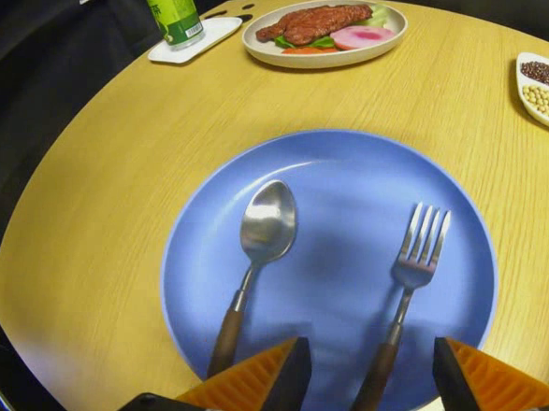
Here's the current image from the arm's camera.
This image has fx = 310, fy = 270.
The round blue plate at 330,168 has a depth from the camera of 0.219 m.
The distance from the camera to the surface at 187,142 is 0.289 m.
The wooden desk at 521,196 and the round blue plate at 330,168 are 0.151 m apart.
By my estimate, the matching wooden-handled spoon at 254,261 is 0.197 m from the camera.
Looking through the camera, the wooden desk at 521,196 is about 0.177 m away.
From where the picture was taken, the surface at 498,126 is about 0.216 m away.
